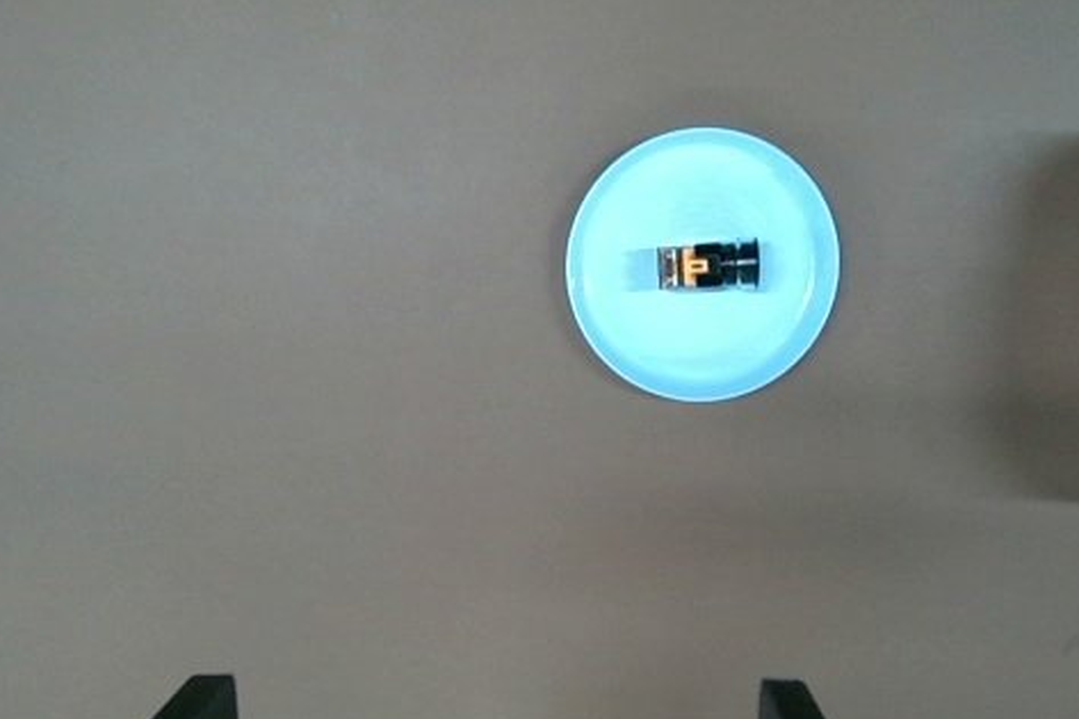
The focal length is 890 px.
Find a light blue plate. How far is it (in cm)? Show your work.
Pixel: (687, 188)
Opposite edges: (566, 264), (838, 264)
Apparent size = 838 - 566 = 272 px
Actual size ~ 18.6 cm
Distance = focal length * actual size / apparent size = 890 * 18.6 / 272 = 60.9 cm
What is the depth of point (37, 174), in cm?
63.6
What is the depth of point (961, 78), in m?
0.60
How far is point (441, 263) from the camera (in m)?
0.63
